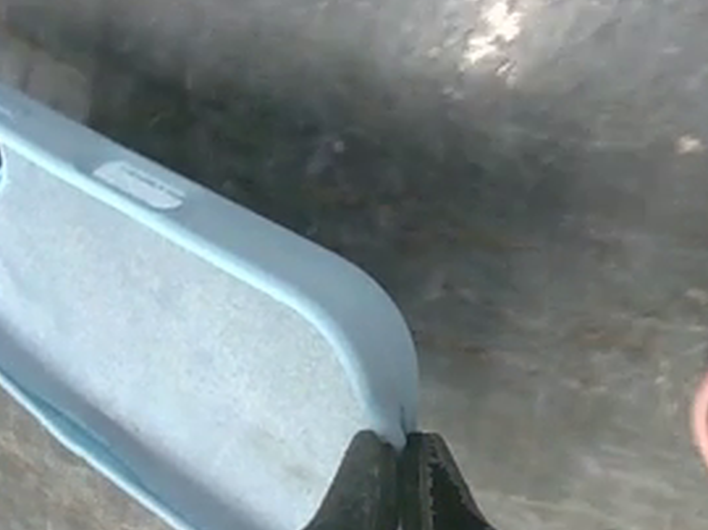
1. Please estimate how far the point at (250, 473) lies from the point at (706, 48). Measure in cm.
approximately 10.6 centimeters
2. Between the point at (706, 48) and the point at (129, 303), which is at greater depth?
the point at (129, 303)
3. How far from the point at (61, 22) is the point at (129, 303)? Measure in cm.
approximately 6.3 centimeters
